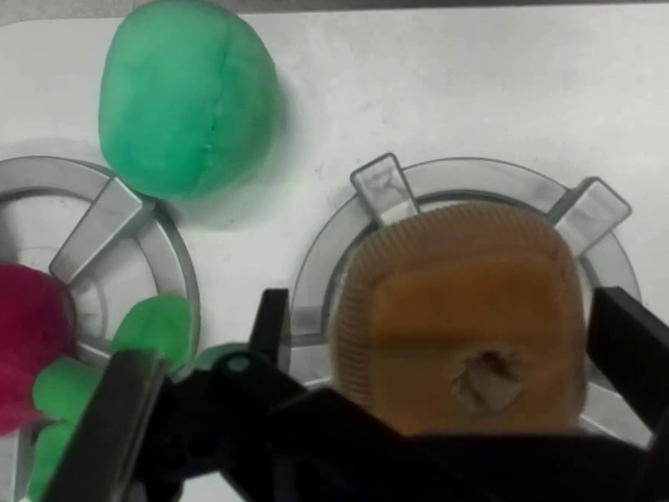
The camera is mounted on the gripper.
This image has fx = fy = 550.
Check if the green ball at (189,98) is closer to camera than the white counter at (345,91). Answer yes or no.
Yes.
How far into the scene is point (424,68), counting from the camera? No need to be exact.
I'd say 22cm.
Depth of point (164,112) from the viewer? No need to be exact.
Estimated at 18cm.
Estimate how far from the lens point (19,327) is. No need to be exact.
20cm, roughly.
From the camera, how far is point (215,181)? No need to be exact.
It's 19cm away.
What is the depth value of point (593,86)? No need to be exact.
That's 22cm.
